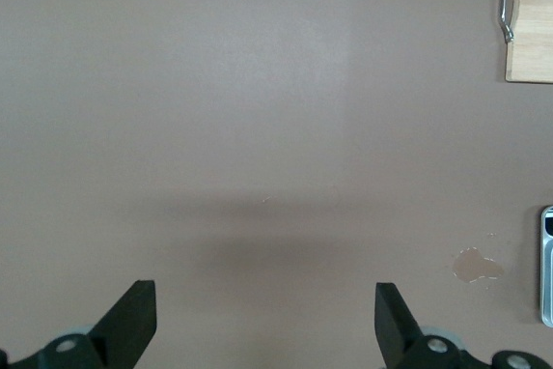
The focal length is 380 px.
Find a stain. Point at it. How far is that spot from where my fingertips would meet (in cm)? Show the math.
Where the fingertips would meet: pixel (267, 291), depth ≈ 16.4 cm
Stain: pixel (471, 267), depth ≈ 61.7 cm
Ahead = object depth - fingertip depth = 61.7 - 16.4 = 45.3 cm
Right of the fingertips ≈ 31.1 cm
Down from the fingertips ≈ 13.2 cm
Straight-line distance = √(ahead² + right² + down²) = √(45.3² + 31.1² + 13.2²) = 56.5 cm
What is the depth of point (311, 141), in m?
0.589
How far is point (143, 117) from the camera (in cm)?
57.6
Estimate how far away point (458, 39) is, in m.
0.586
